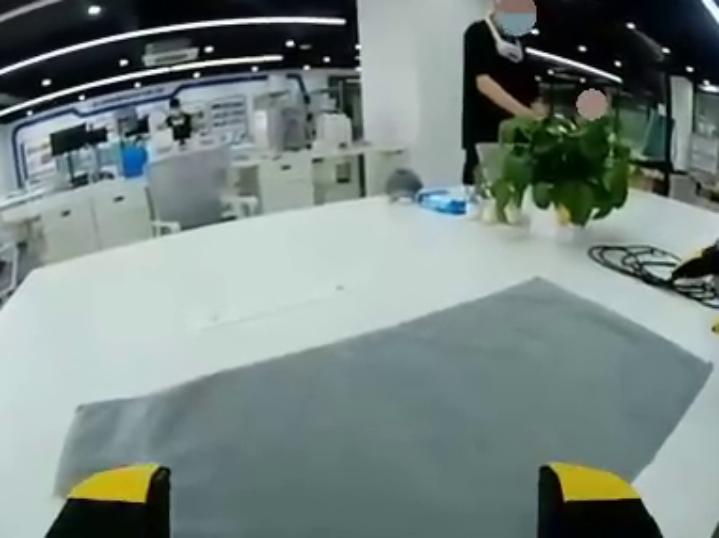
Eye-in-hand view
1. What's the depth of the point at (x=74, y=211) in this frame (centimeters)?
221.2 cm
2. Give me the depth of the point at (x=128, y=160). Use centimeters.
300.4 cm
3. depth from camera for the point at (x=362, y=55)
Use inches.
155.5 in
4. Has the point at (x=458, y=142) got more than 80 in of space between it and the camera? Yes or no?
yes
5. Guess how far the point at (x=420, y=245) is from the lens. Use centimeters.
82.5 cm
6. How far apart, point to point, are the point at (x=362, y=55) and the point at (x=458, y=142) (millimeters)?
1538 mm
